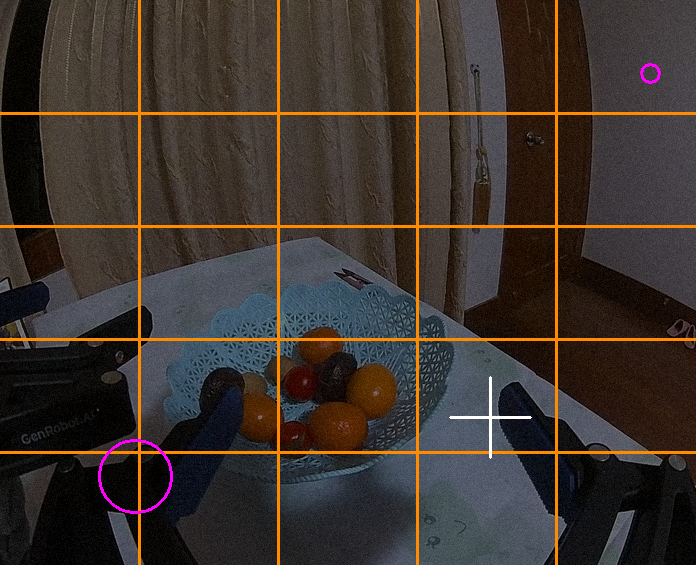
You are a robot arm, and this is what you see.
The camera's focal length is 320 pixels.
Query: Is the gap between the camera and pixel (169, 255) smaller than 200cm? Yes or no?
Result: yes
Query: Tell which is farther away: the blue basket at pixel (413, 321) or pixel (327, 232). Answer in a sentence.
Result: It would be pixel (327, 232).
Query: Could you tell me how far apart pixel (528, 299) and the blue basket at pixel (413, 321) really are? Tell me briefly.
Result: Best guess: 176.7cm.
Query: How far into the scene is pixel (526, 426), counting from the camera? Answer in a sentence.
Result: It's 7.8cm away.
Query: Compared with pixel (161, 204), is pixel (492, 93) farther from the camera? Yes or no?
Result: yes
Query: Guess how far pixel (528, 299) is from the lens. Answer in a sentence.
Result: It's about 170.3cm away.
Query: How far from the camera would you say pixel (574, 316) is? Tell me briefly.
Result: 155.8cm.
